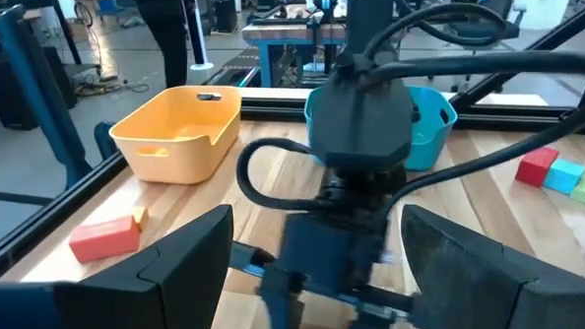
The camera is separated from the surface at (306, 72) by 2.818 meters.
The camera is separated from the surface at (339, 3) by 1.580 meters.
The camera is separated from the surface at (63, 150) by 1.671 meters.
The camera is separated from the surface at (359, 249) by 0.187 meters.
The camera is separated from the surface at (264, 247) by 0.349 meters.
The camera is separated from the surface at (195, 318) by 0.075 meters.
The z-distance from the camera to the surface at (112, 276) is 0.060 meters.
